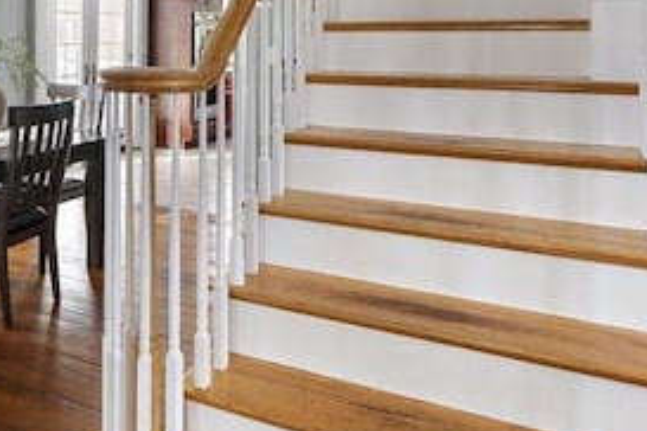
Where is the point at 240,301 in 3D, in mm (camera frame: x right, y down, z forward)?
(-225, 221, 2067)

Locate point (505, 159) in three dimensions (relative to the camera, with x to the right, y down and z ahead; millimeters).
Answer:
(487, -164, 2222)

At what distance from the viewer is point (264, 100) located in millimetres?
2217

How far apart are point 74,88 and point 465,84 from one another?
3026 mm

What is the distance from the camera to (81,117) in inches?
181

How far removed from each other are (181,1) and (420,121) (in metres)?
6.61

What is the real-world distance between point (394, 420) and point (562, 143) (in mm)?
1046

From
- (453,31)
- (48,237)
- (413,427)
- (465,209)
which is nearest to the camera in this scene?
(413,427)

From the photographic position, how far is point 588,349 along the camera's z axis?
1.84 m

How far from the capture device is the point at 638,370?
174 centimetres

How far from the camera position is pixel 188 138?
25.6 feet

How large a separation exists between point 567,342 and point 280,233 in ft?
2.58

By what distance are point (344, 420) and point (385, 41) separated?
1.50 metres

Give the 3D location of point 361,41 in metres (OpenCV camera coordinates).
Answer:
(0.14, -0.66, 2.89)

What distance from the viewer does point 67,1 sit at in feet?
23.8

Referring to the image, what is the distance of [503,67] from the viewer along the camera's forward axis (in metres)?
2.78

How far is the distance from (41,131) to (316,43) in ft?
4.08

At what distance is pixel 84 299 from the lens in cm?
362

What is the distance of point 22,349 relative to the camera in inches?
118

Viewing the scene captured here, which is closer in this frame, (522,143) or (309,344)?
(309,344)

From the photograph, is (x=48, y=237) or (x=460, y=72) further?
(x=48, y=237)

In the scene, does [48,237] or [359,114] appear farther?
[48,237]

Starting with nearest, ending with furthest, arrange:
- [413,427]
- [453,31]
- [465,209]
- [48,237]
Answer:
[413,427] → [465,209] → [453,31] → [48,237]
